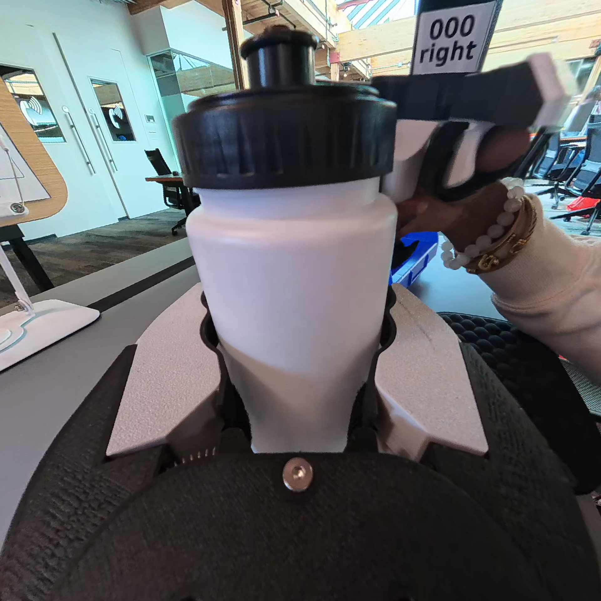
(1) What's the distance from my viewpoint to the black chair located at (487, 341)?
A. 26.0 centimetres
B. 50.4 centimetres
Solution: A
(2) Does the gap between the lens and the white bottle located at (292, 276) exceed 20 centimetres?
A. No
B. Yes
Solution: A
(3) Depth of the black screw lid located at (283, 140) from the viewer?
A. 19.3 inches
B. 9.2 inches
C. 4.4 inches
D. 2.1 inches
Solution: D
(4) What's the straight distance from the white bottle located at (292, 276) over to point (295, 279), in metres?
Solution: 0.001 metres
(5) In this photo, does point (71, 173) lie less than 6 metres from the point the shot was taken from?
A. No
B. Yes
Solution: B
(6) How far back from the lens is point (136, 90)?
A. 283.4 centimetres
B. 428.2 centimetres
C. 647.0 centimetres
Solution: B
